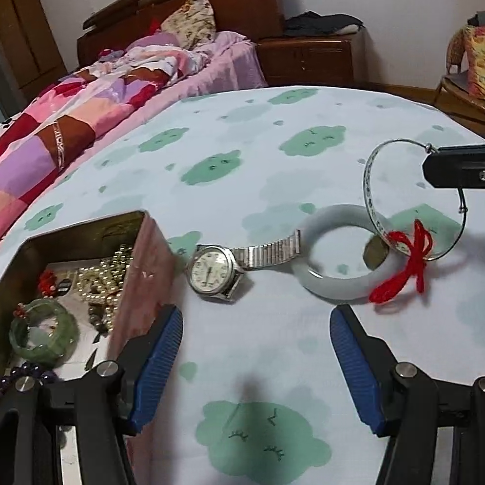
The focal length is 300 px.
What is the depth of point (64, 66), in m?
2.604
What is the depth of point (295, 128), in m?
0.319
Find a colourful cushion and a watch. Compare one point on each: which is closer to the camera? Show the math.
Colourful cushion: pixel (193, 25), depth ≈ 140.9 cm
Watch: pixel (215, 271), depth ≈ 19.2 cm
Depths: 19.2 < 140.9
Closer to the camera: watch
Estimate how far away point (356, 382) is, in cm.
8.3
